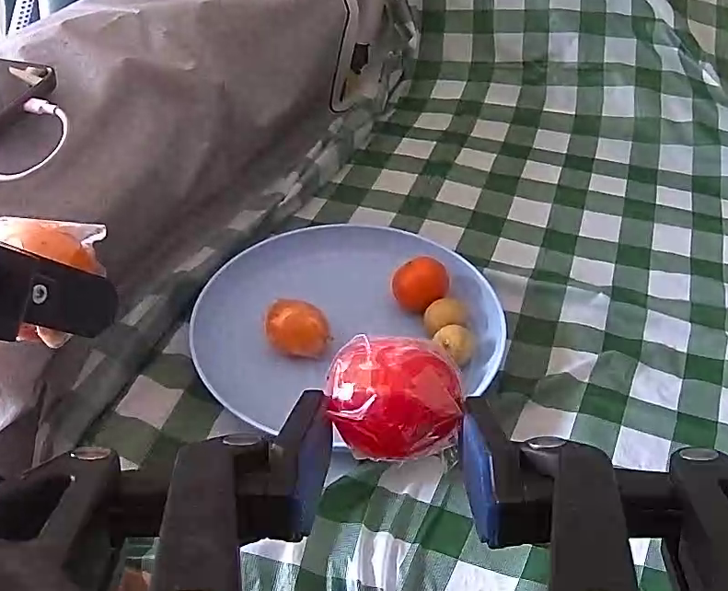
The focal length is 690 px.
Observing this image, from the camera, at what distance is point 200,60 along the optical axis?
49.0cm

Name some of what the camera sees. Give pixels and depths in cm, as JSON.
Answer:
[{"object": "wrapped red fruit", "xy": [395, 394], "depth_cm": 12.7}]

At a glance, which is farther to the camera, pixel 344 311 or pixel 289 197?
pixel 289 197

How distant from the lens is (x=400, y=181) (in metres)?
0.59

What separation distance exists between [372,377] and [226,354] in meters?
0.31

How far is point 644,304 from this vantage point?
0.47 metres

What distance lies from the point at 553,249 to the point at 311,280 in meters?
0.19

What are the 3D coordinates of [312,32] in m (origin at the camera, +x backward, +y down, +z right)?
(-0.594, -0.238, -0.049)

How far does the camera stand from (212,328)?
432 mm

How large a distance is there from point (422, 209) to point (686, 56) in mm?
300

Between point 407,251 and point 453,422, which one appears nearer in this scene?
point 453,422

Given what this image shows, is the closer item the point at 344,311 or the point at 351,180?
the point at 344,311

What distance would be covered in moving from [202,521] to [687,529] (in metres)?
0.06

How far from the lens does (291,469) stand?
0.10 meters

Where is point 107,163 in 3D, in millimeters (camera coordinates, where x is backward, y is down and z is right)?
(-414, -82, -165)

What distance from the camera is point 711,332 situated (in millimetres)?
441

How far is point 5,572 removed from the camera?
0.06 metres

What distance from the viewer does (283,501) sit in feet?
0.31
